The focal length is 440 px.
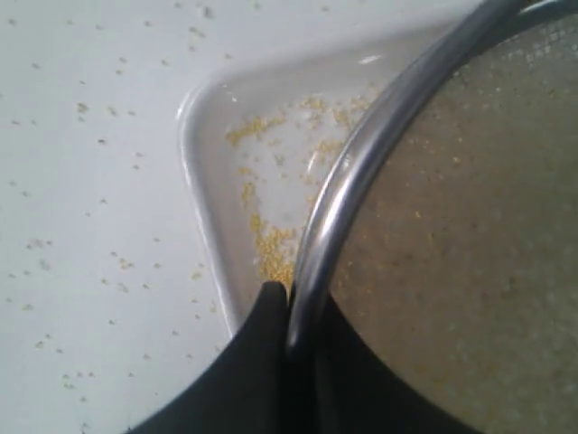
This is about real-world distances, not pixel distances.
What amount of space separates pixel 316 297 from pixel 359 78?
99 mm

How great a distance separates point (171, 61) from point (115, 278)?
88 mm

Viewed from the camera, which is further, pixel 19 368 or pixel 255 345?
pixel 19 368

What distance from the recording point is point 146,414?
19.0cm

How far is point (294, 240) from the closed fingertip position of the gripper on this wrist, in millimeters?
59

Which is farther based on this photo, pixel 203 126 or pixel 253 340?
pixel 203 126

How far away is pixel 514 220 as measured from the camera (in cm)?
16.7

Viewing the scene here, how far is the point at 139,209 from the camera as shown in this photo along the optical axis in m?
0.176

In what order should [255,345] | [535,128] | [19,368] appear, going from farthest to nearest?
[19,368] > [535,128] > [255,345]

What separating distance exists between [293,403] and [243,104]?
11.1cm

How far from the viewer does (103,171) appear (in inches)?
6.85

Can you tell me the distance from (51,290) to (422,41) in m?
0.173

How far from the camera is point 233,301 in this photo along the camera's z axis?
0.574ft

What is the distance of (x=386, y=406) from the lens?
0.213ft

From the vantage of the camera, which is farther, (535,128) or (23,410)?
(23,410)

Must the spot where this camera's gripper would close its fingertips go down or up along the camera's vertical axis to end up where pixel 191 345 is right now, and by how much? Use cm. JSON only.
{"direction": "down", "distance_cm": 3.0}

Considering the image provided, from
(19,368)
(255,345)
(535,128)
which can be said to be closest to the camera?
(255,345)

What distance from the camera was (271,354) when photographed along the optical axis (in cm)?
8.1

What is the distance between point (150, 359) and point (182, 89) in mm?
111

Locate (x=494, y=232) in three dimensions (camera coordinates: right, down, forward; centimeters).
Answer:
(7.7, 1.3, 16.7)

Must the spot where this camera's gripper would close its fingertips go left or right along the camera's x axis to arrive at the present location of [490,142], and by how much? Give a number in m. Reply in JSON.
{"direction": "right", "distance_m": 0.071}

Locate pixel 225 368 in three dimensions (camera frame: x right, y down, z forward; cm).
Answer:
(-1.1, 3.0, 7.7)

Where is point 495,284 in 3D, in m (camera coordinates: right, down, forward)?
(0.078, 0.033, 0.170)

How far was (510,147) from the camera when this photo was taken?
161 millimetres

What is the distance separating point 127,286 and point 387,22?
142mm

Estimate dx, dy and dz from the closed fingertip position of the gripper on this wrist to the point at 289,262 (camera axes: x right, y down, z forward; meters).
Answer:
(-0.001, -0.005, 0.058)

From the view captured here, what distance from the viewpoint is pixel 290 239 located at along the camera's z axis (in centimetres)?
17.6
